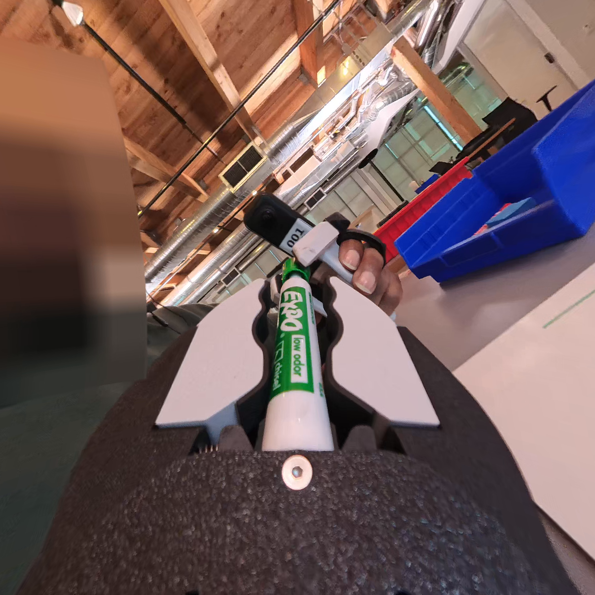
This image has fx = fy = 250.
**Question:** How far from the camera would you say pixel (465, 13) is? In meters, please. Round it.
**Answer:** Close to 3.7 m.

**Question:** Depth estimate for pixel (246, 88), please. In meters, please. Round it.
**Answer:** Pixel (246, 88) sits about 3.2 m away.

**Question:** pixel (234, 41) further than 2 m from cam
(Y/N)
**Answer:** Y

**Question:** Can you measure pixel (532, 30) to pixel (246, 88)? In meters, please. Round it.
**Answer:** About 3.9 m, straight-line.

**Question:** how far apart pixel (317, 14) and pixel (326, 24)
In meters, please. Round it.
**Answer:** My estimate is 0.6 m.

